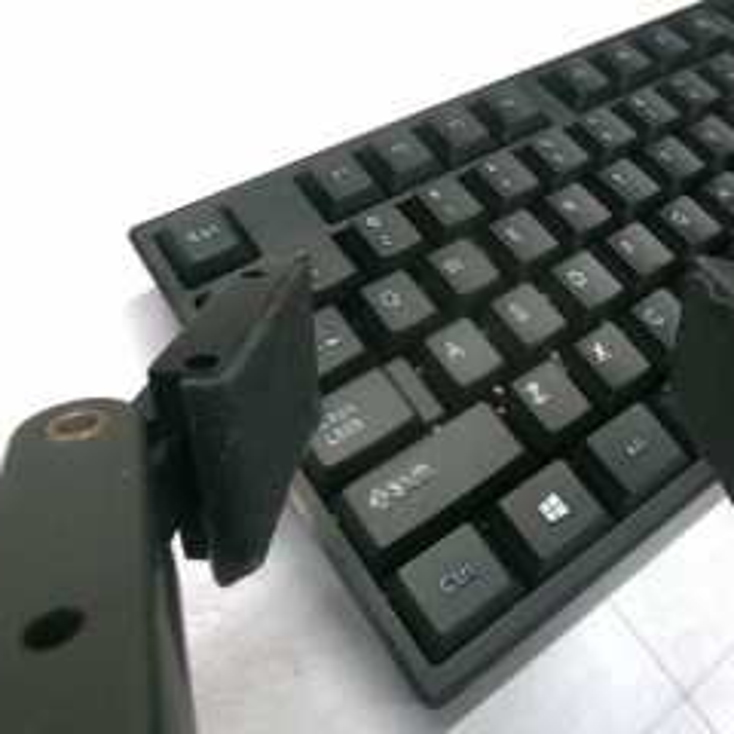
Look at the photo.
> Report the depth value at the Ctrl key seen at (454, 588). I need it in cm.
12.2
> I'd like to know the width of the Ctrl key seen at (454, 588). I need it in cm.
2.0
